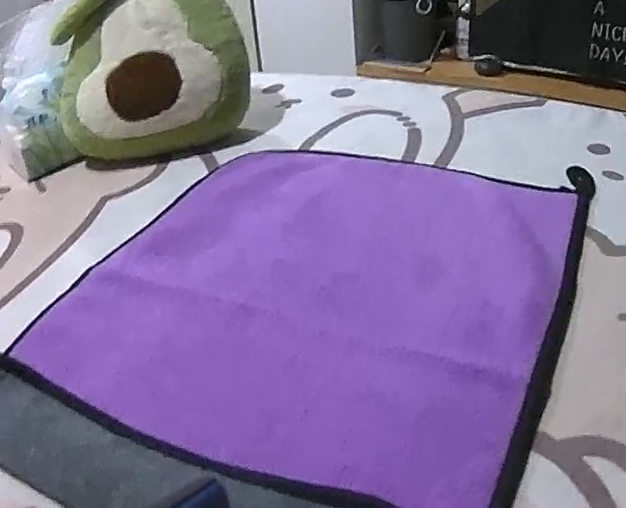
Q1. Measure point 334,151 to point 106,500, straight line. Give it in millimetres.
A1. 346 mm.

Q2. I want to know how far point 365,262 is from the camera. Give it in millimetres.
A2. 373 mm.

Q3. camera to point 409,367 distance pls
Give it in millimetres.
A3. 299 mm.

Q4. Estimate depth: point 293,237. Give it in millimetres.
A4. 405 mm.

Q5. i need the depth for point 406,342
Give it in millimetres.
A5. 313 mm.

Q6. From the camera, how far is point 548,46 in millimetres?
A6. 1966 mm.

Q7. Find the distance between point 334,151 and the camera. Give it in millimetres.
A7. 516 mm.

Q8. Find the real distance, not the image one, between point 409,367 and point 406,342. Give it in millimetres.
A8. 17 mm.

